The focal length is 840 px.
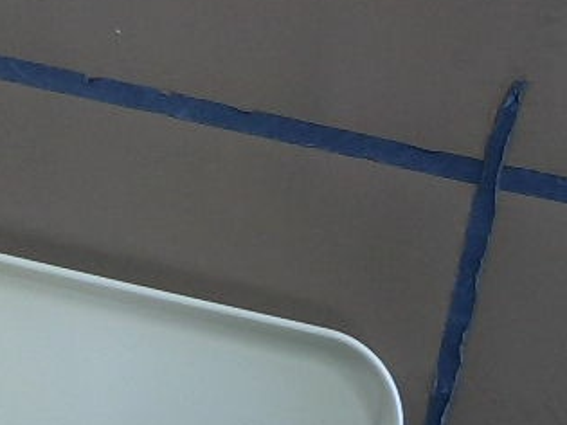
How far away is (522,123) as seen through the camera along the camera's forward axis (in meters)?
0.318

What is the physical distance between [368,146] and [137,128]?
0.093m

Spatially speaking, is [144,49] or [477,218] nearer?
[477,218]

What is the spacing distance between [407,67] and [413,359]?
0.114 m

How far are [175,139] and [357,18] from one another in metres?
0.087

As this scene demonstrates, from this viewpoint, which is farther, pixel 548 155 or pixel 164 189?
pixel 164 189

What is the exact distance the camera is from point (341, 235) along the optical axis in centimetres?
32.7

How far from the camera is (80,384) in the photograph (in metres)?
0.338

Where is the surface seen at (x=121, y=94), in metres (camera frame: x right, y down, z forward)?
(-0.065, -0.048, 0.345)

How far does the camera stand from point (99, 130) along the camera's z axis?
346 millimetres

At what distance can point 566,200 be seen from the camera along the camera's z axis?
31.4 cm

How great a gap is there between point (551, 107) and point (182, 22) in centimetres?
15.2

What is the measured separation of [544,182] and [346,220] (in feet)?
0.257

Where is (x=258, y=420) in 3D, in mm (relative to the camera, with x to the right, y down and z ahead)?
(-9, 79, 326)

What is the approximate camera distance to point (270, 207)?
13.09 inches

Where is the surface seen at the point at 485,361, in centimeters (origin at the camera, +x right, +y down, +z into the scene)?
(7.6, 5.6, 31.6)

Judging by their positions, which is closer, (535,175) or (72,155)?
(535,175)

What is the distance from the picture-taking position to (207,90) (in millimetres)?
339

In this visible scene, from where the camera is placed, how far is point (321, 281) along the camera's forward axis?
1.074 feet

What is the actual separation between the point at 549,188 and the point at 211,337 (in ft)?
0.469

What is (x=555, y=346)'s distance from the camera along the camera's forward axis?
1.023 feet
